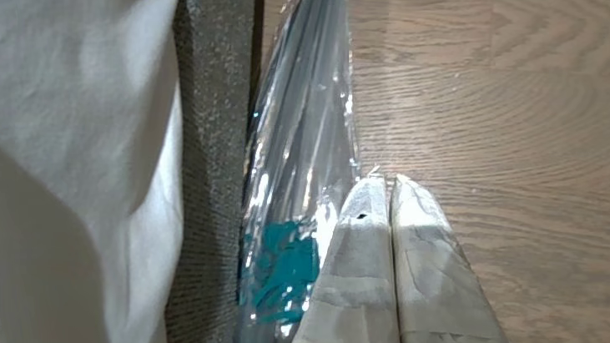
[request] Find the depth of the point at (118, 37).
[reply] 23 cm
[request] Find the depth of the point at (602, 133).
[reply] 60 cm
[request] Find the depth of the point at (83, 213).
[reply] 21 cm
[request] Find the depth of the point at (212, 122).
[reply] 37 cm
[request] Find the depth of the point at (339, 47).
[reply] 62 cm
